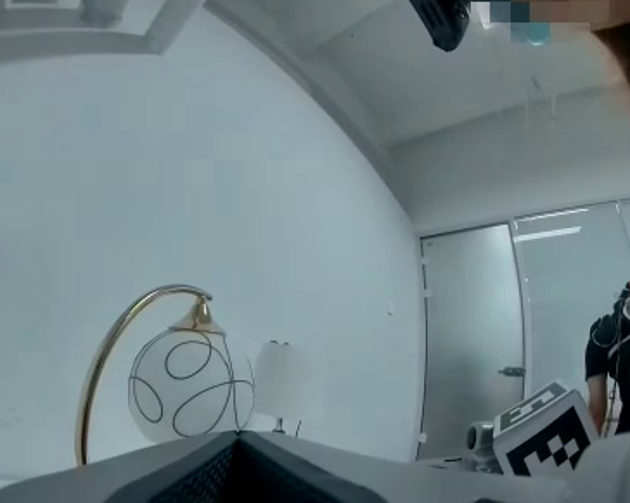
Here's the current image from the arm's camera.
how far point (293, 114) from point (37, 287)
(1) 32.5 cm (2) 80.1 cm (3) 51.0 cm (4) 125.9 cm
4

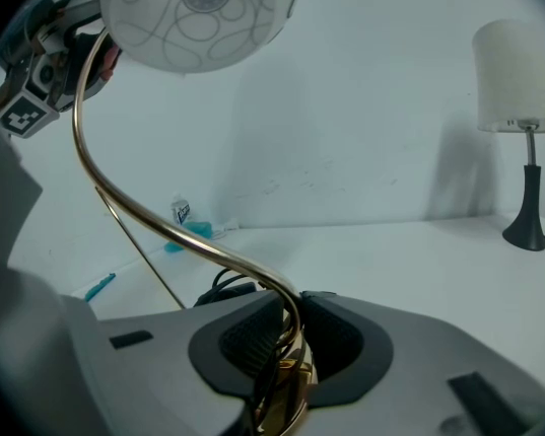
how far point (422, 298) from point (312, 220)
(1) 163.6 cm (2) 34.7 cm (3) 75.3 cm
2

